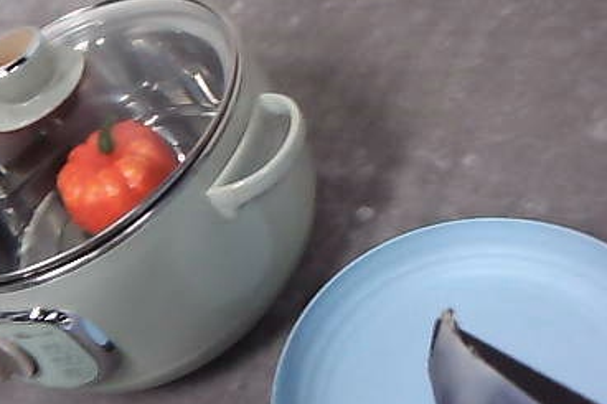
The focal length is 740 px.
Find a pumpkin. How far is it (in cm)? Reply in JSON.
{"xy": [116, 175], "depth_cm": 45.4}
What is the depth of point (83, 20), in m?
0.496
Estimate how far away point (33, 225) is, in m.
0.533
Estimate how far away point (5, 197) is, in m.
0.521
